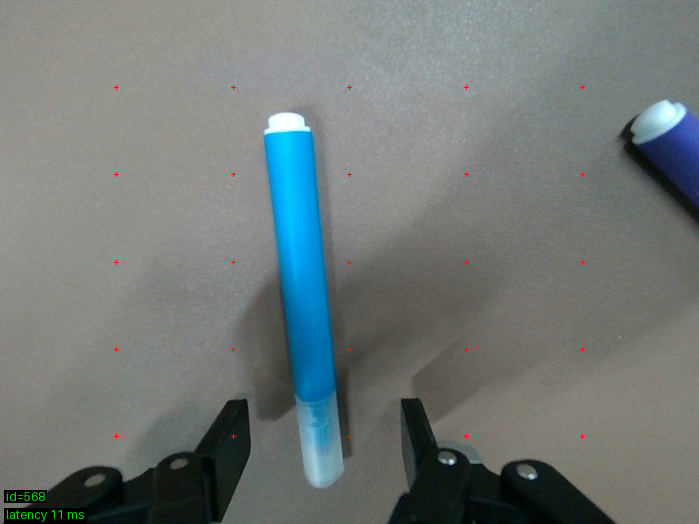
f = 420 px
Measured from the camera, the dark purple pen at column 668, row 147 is thirteen centimetres away.
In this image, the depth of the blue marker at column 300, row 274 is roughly fourteen centimetres.
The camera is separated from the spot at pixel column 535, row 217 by fourteen centimetres.
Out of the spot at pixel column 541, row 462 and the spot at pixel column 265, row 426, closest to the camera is the spot at pixel column 541, row 462.
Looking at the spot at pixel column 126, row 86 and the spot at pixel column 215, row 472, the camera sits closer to the spot at pixel column 215, row 472.
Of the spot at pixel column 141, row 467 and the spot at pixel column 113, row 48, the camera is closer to the spot at pixel column 113, row 48.
